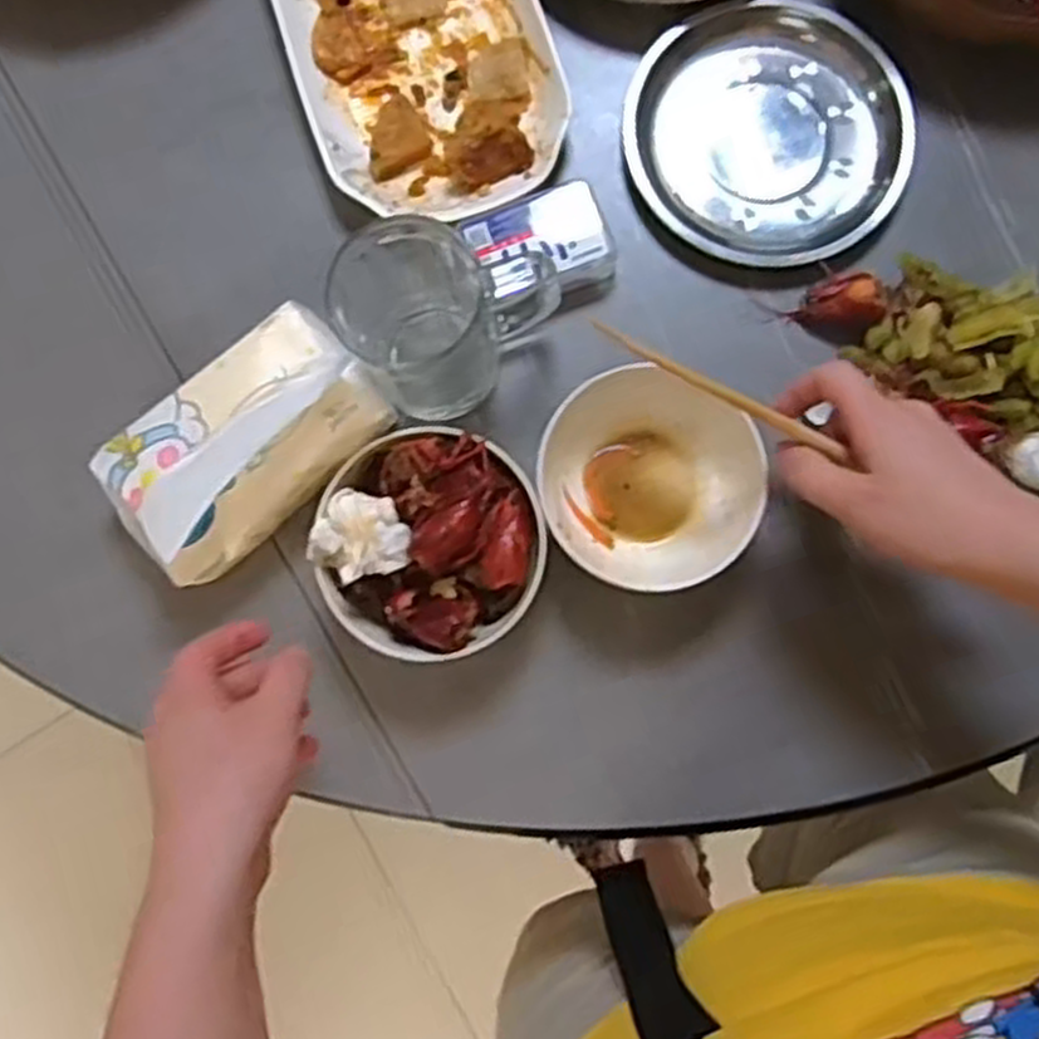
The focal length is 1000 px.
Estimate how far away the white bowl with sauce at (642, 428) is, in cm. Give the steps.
Edges: (653, 366), (653, 596)
Real size ≈ 12.6 cm
Size in pixels = 596 - 366 = 230 px
Distance from the camera = focal length · real size / size in pixels = 1000 · 12.6 / 230 = 54.8 cm
